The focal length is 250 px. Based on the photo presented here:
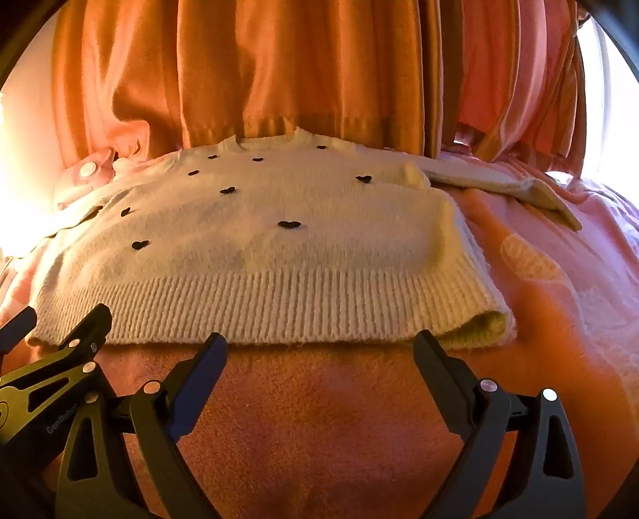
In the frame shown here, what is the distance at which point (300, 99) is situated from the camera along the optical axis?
0.460m

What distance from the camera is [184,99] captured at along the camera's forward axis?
1.303 ft

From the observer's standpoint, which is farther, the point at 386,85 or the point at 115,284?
the point at 386,85

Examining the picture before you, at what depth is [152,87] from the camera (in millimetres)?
349

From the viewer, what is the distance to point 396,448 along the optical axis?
10.6 cm

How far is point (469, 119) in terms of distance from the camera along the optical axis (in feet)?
1.624

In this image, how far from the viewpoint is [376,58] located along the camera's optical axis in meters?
0.366

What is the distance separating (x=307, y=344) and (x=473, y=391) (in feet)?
0.377

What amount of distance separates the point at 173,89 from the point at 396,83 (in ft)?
1.630

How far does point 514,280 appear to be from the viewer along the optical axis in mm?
210

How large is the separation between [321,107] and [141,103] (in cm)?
44.1

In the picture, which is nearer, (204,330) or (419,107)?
(204,330)

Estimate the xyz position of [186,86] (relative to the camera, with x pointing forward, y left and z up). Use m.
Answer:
(0.379, 0.299, 0.400)

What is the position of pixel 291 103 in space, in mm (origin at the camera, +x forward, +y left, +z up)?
(466, 64, 367)

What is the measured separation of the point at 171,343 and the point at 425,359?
165mm

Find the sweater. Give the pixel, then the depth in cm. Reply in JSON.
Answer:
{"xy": [260, 240], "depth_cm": 21.9}

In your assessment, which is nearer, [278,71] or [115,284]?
[115,284]

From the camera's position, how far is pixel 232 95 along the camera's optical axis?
17.19 inches
